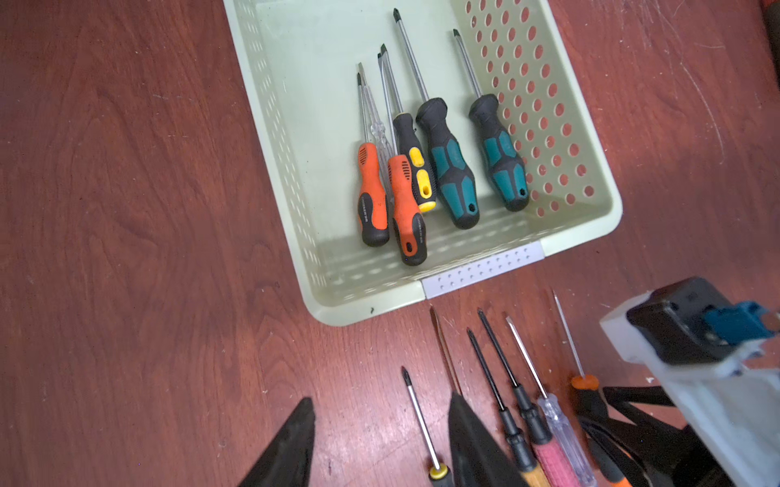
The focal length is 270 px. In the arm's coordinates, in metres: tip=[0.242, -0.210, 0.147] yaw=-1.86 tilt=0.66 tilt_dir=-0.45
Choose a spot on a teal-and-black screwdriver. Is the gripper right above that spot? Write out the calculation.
Teal-and-black screwdriver: pixel (505, 168)
Spot straight below the gripper: (366, 341)
Error right in the picture ≈ 0.116 m
Error up in the picture ≈ 0.137 m
Picture right, in the arm's axes = (cos(yaw), sin(yaw)) = (cos(-1.86), sin(-1.86)) = (-0.285, -0.958)
Picture up, in the arm's axes = (-sin(yaw), cos(yaw)) = (0.958, -0.285)
Move = error right × picture right + error up × picture up = 0.116 × (-0.285, -0.958) + 0.137 × (0.958, -0.285) = (0.098, -0.150) m
New position = tip + move = (0.242, -0.210) + (0.098, -0.150) = (0.340, -0.360) m
Distance to move = √(0.098² + (-0.150)²) = 0.179 m
Lined up (within 0.02 m)? 0.179 ≥ 0.02, so no
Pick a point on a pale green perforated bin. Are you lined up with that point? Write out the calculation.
Pale green perforated bin: pixel (304, 43)
Spot straight below the gripper: (366, 341)
Error right in the picture ≈ -0.061 m
Error up in the picture ≈ 0.260 m
Picture right, in the arm's axes = (cos(yaw), sin(yaw)) = (cos(-1.86), sin(-1.86)) = (-0.285, -0.958)
Picture up, in the arm's axes = (-sin(yaw), cos(yaw)) = (0.958, -0.285)
Move = error right × picture right + error up × picture up = -0.061 × (-0.285, -0.958) + 0.260 × (0.958, -0.285) = (0.266, -0.016) m
New position = tip + move = (0.242, -0.210) + (0.266, -0.016) = (0.508, -0.226) m
Distance to move = √(0.266² + (-0.016)²) = 0.266 m
Lined up (within 0.02 m)? 0.266 ≥ 0.02, so no
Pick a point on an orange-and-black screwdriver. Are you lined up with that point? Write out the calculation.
Orange-and-black screwdriver: pixel (372, 200)
Spot straight below the gripper: (366, 341)
Error right in the picture ≈ 0.003 m
Error up in the picture ≈ 0.108 m
Picture right, in the arm's axes = (cos(yaw), sin(yaw)) = (cos(-1.86), sin(-1.86)) = (-0.285, -0.958)
Picture up, in the arm's axes = (-sin(yaw), cos(yaw)) = (0.958, -0.285)
Move = error right × picture right + error up × picture up = 0.003 × (-0.285, -0.958) + 0.108 × (0.958, -0.285) = (0.103, -0.034) m
New position = tip + move = (0.242, -0.210) + (0.103, -0.034) = (0.345, -0.244) m
Distance to move = √(0.103² + (-0.034)²) = 0.108 m
Lined up (within 0.02 m)? 0.108 ≥ 0.02, so no
